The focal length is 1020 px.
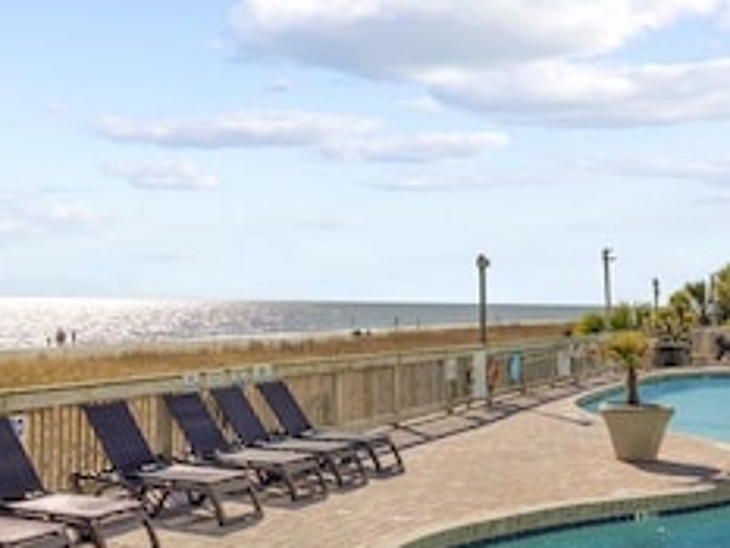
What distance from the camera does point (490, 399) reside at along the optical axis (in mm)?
19351

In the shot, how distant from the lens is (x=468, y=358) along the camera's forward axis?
61.5 ft

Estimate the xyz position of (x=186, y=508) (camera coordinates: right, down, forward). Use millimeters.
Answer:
(-1668, 2233, 9555)

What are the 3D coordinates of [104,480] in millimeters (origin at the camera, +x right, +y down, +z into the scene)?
(-2358, 1908, 9318)

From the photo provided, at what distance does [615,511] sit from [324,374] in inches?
207

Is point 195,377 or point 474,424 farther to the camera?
point 474,424

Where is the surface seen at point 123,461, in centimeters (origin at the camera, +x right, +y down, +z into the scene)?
(-224, 178, 954)

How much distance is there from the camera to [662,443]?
13909 millimetres

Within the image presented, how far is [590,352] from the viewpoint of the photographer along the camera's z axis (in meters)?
25.7

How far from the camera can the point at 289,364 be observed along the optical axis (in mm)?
13326

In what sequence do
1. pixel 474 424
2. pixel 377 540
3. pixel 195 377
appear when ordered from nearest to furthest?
pixel 377 540
pixel 195 377
pixel 474 424

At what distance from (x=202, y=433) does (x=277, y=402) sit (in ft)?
6.29

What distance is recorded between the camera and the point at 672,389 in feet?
86.0

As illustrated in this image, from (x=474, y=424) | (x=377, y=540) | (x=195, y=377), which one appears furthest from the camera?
(x=474, y=424)

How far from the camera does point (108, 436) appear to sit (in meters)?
9.58

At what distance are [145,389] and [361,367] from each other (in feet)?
16.9

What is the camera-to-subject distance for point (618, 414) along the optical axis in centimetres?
1271

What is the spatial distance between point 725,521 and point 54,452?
6.75 meters

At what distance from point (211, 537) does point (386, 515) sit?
1.76 metres

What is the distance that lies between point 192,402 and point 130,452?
1.42 m

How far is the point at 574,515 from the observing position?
9859 mm
